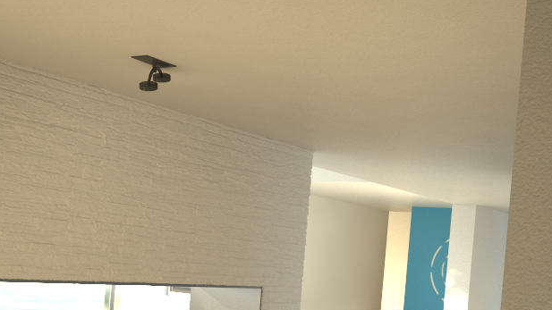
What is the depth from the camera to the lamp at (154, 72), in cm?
366.8
